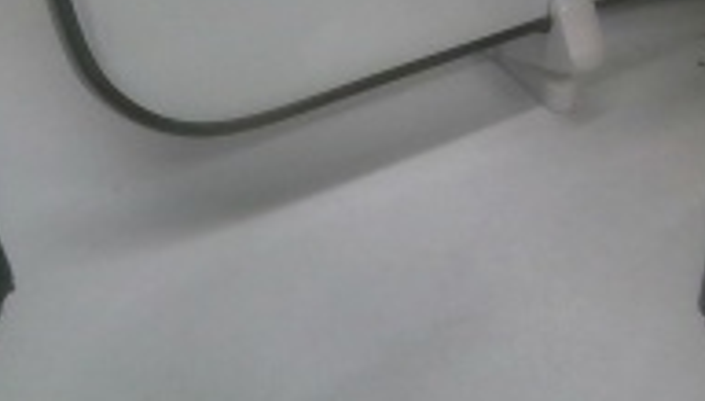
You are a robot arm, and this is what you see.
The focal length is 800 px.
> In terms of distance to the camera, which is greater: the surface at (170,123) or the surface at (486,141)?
The surface at (486,141)
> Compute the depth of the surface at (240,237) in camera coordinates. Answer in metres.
0.184 metres
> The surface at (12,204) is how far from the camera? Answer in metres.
0.181 metres
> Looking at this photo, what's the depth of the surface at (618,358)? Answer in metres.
0.178 metres
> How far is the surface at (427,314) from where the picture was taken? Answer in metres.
0.178 metres
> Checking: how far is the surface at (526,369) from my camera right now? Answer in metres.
0.173 metres
